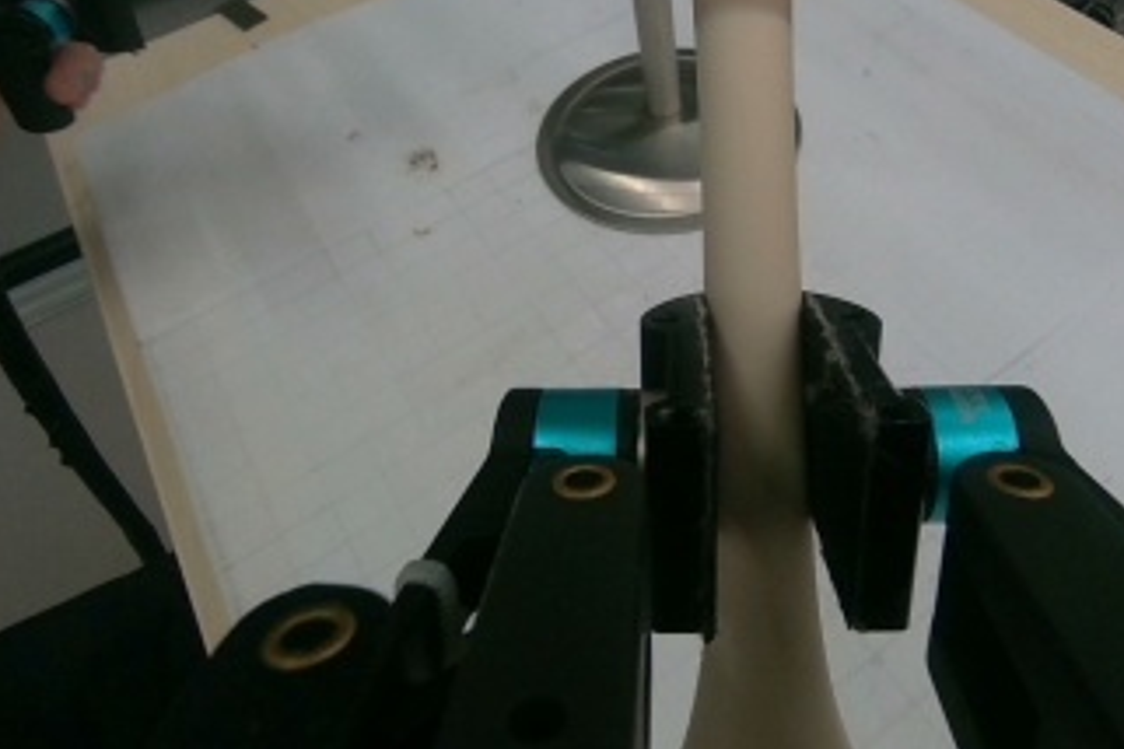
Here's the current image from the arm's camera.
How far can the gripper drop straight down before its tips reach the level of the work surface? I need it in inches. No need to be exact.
8

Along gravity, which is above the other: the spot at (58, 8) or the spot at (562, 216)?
spot at (58, 8)

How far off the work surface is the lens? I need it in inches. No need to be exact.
12

